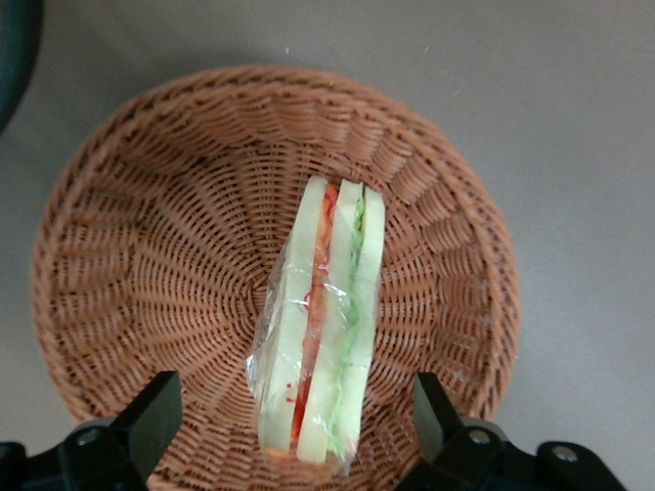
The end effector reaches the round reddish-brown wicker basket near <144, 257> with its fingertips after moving 11.7 centimetres to the left, 2.9 centimetres up and 12.0 centimetres forward.
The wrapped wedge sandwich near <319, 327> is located 3.6 centimetres from the end effector's fingertips.
